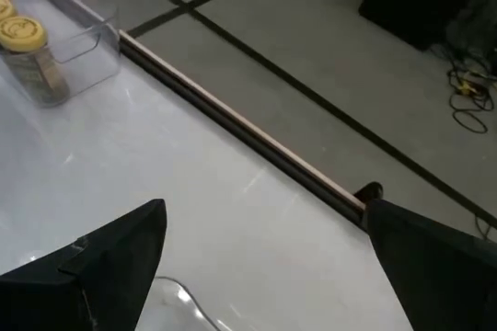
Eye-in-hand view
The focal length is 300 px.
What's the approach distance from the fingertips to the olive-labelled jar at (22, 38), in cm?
28.0 centimeters
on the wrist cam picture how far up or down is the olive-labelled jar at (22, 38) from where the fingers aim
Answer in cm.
Up 7.4 centimeters
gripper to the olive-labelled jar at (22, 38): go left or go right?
Left
